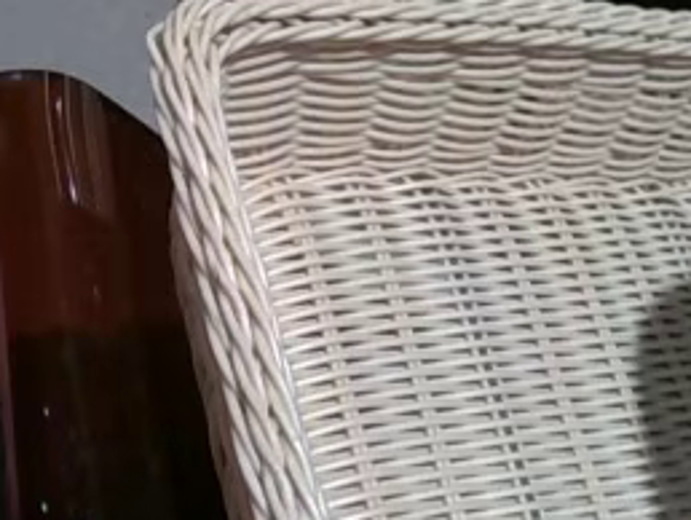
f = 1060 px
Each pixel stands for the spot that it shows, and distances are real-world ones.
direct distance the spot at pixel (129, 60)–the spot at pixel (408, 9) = 47.9 cm
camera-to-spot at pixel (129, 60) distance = 74.5 cm
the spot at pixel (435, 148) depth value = 35.3 cm
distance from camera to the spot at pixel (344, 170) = 34.2 cm
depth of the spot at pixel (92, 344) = 27.1 cm
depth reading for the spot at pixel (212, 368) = 23.3 cm
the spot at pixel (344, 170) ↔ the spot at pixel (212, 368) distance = 12.4 cm
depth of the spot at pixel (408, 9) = 30.4 cm
